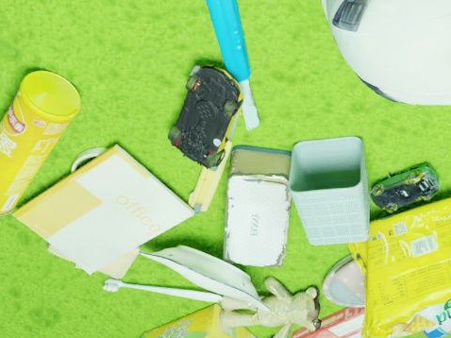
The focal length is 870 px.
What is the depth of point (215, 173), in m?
1.098
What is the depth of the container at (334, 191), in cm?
108.7
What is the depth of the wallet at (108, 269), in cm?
123.4
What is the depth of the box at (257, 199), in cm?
112.8
